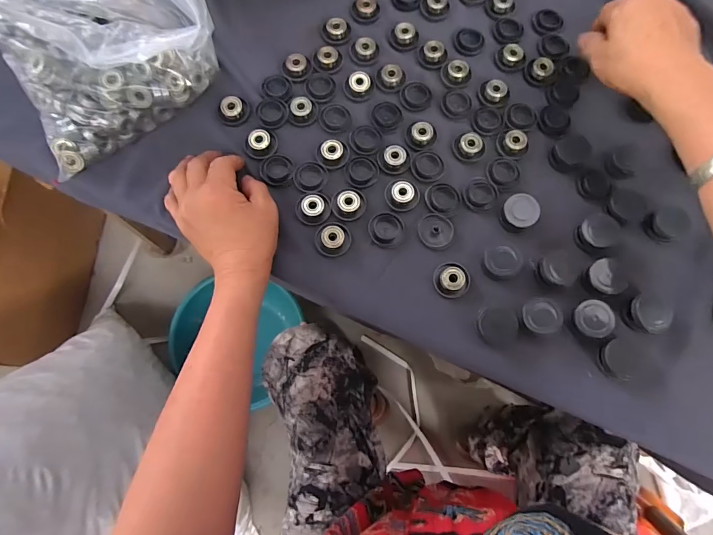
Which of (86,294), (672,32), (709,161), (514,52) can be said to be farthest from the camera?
(86,294)

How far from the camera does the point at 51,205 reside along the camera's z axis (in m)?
0.74

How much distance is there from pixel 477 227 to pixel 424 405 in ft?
1.72

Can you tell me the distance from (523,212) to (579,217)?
6.5cm

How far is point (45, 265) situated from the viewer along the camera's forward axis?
0.73 m

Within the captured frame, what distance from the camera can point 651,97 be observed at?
0.34m

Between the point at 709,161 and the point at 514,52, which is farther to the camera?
the point at 514,52

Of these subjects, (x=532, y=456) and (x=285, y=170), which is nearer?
(x=285, y=170)

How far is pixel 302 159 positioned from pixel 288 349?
0.20 m

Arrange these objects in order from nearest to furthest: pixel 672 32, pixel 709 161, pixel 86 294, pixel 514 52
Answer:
pixel 709 161 < pixel 672 32 < pixel 514 52 < pixel 86 294

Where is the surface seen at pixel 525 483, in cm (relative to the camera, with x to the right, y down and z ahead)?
(20.0, 25.6, 48.1)

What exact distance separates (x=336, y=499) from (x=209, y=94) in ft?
1.45

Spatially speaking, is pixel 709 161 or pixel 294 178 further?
pixel 294 178

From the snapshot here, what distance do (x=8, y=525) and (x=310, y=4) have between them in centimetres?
64.1

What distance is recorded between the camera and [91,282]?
2.846 feet

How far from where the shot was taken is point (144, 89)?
387 mm

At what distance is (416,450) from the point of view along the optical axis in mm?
788

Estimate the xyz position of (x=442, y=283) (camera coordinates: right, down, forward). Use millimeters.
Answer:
(79, 15, 381)

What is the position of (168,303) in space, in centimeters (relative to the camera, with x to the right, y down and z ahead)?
(-42.5, 8.3, 91.0)

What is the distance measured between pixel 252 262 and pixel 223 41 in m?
0.27

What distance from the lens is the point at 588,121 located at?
0.43 m

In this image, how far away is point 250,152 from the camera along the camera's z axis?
1.374ft

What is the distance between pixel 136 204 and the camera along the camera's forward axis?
40.8 cm
